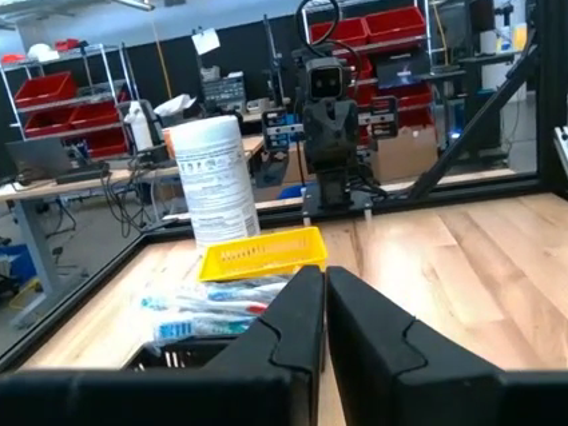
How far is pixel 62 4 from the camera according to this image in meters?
4.320

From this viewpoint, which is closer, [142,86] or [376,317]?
[376,317]

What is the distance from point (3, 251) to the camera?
3063 mm

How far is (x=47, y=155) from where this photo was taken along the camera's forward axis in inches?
91.43

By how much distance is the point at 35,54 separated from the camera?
4102 millimetres

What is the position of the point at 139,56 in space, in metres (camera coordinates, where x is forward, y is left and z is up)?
(4.163, 1.393, 1.509)

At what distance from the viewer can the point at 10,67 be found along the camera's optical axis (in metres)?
4.119

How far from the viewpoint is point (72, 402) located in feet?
0.115

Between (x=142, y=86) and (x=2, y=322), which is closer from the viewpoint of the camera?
(x=2, y=322)

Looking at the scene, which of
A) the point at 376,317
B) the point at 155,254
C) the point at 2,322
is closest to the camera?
the point at 376,317

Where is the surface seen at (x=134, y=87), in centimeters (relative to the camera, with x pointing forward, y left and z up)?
(416.0, 144.2, 121.1)

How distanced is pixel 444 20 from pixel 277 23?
61.02 inches

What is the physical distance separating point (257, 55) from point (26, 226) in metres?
2.511

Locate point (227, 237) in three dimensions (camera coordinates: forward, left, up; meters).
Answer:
(0.679, 0.088, -0.038)

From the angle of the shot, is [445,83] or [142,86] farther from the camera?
[142,86]

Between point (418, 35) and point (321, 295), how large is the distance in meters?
4.123

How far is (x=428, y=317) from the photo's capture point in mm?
438

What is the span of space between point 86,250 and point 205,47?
2133 millimetres

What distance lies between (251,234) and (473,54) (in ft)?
12.759

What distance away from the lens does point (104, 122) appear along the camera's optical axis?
3955 millimetres

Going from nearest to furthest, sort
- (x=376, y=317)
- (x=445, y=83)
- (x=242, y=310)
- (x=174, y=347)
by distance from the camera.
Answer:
(x=376, y=317) → (x=174, y=347) → (x=242, y=310) → (x=445, y=83)

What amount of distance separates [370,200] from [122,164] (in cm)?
183.2

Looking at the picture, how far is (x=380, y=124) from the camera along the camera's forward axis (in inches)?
23.62
